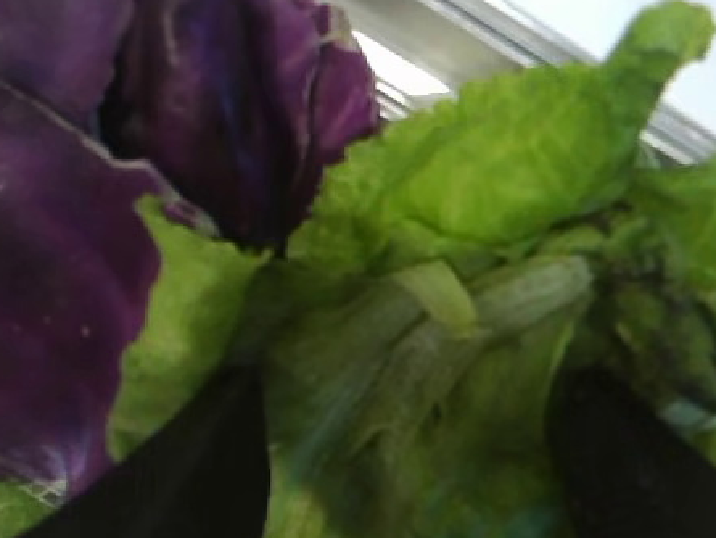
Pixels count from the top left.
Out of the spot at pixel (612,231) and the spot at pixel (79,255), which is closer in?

spot at pixel (612,231)

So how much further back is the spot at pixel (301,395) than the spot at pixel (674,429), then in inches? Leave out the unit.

1

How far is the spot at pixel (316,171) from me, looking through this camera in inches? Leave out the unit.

5

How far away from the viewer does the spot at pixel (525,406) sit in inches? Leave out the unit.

5

